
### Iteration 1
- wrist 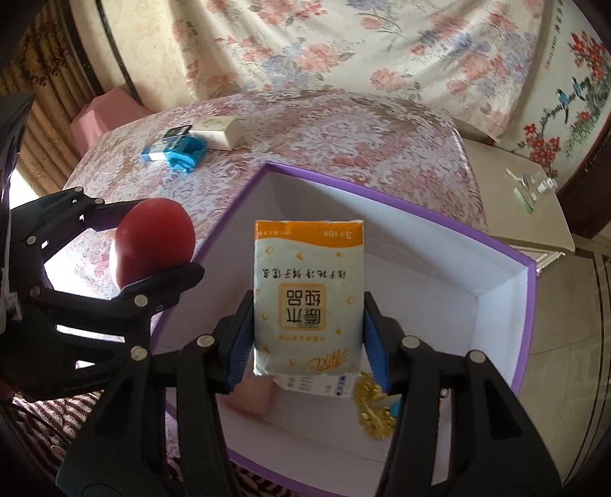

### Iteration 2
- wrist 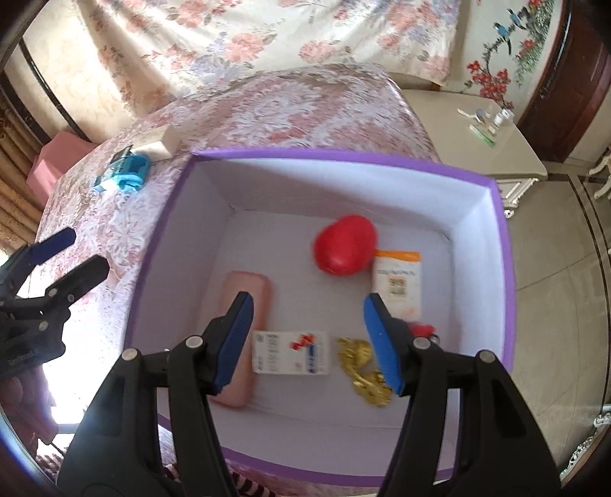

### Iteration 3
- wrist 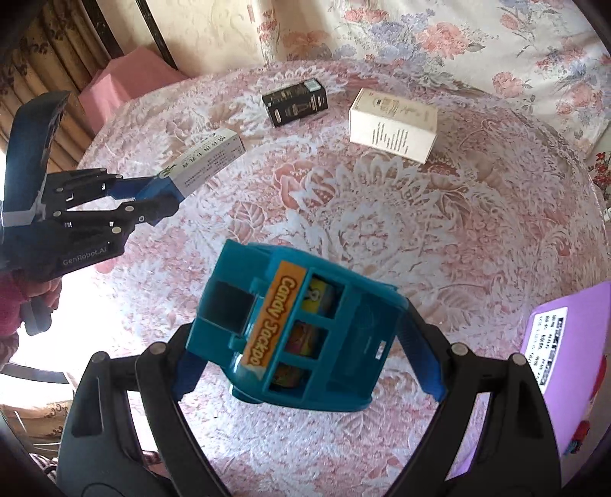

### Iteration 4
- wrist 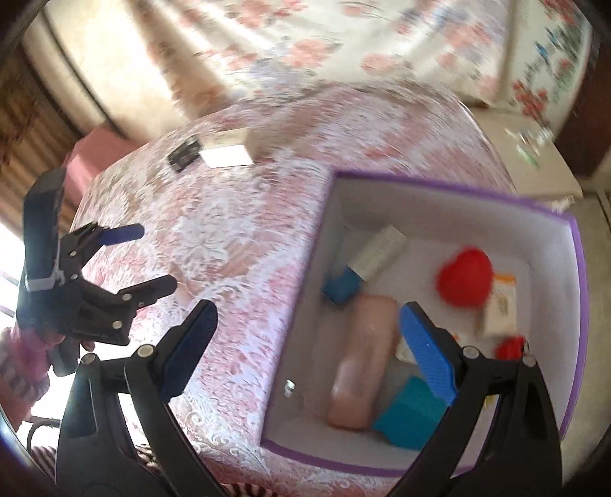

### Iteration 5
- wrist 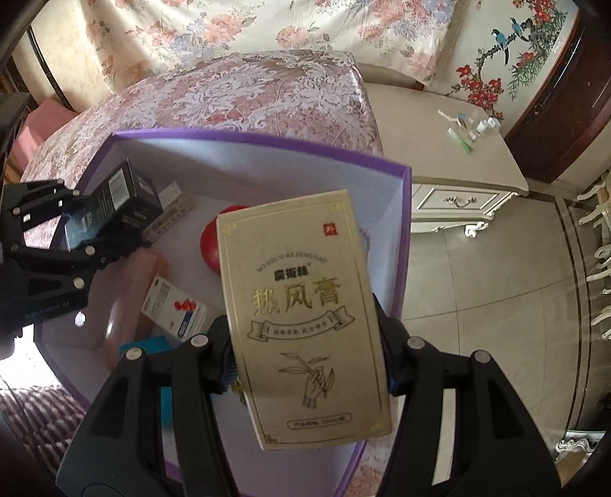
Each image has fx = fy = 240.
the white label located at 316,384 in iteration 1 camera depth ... 18.1 cm.
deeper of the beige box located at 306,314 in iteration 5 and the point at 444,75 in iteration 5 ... The point at 444,75 in iteration 5.
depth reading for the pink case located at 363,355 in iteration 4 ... 20.3 cm.
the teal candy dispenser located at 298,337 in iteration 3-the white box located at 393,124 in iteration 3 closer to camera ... The teal candy dispenser.
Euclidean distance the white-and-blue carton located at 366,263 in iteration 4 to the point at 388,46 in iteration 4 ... 69.6 cm.
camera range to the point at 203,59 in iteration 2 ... 54.2 cm.
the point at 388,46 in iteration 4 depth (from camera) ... 51.4 cm.
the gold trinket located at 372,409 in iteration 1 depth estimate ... 18.9 cm.
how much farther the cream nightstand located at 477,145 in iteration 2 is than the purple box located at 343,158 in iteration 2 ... 40.7 cm.
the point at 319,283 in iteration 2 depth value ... 25.0 cm.
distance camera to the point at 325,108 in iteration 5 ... 32.7 cm.
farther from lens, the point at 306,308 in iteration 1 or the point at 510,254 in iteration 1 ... The point at 510,254 in iteration 1.
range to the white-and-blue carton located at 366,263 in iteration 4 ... 24.4 cm.
